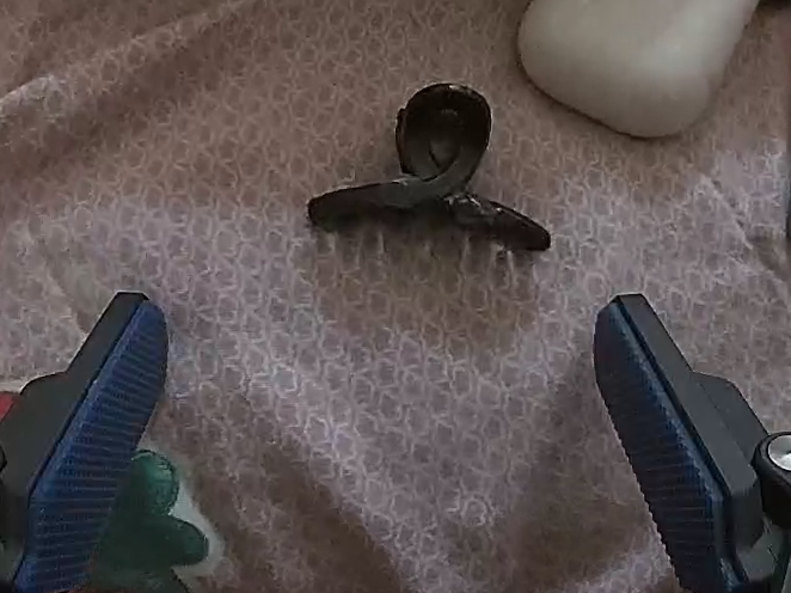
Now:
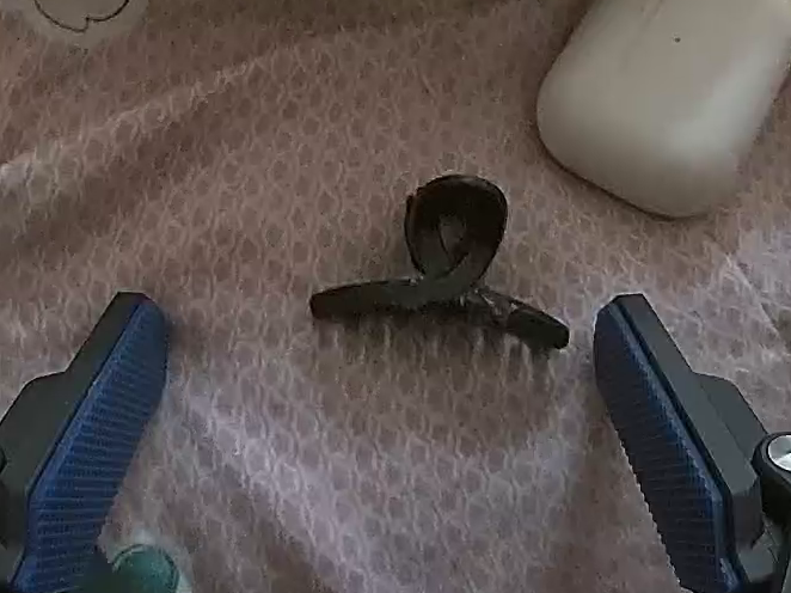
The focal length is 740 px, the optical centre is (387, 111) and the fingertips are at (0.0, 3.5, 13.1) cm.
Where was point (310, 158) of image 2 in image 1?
[308, 83]
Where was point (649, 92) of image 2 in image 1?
[624, 22]
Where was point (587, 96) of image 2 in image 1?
[565, 27]
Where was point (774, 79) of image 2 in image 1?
[745, 9]
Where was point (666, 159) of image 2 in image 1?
[641, 83]
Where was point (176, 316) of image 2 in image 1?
[179, 224]
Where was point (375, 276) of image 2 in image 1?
[368, 182]
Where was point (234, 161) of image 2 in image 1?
[237, 85]
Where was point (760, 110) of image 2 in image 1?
[732, 37]
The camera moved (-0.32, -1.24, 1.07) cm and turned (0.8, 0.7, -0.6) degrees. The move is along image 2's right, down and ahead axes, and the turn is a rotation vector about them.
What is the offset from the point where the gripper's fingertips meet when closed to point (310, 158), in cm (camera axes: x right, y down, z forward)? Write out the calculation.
Match in image 1: (308, 83)
Lens distortion: small
With the camera's turn undone = (308, 83) rotated by (-0.8, -0.7, 0.6) degrees = (299, 92)
Disparity in y = 92 - 158 = -66 px
Pixels from centre = 92 - 111 = -19 px
Depth = (focal length · move down - pixels from centre · move ahead) / disparity = (740 · (-1.24) - (-19) · 1.07) / (-66) = (-917.6 - (-20.33)) / (-66) = -897.27 / (-66) = 13.6 cm
Right of the camera = (x - centre x) · depth / focal length = (310 - 387) · 13.6 / 740 = -1.4 cm
Down from the camera = (y - centre y) · depth / focal length = (158 - 111) · 13.6 / 740 = 0.9 cm
Offset = (right, down, depth) - fingertips = (-1.4, 0.9, 13.6) - (0.0, 3.5, 13.1) = (-1.4, -2.6, 0.5) cm
Would the fingertips close on that exact spot? no
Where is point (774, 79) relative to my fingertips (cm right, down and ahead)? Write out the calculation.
Match in image 1: (745, 9)
Lens distortion: too large to triangulate
Estimated depth ≈ 13.3 cm
Right of the camera ≈ 7.7 cm
Down from the camera ≈ -0.6 cm
Offset = (right, down, depth) - fingertips = (7.7, -0.6, 13.3) - (0.0, 3.5, 13.1) = (7.7, -4.1, 0.2) cm
Would the fingertips close on that exact spot? no
